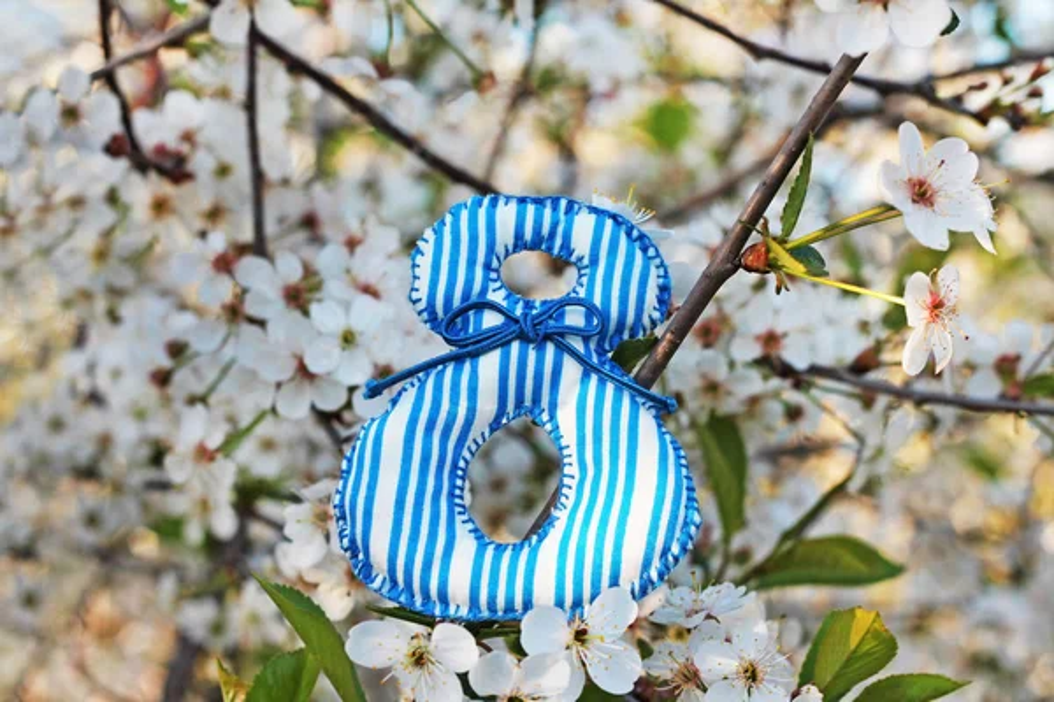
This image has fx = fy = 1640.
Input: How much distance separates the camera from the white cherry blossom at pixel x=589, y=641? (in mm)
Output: 324 mm
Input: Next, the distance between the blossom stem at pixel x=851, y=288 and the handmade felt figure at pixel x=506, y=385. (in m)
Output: 0.072 m
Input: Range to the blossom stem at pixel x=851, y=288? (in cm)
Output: 32.6 cm
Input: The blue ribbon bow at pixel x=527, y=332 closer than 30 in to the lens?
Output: Yep
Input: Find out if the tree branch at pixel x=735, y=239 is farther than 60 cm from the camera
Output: Nope
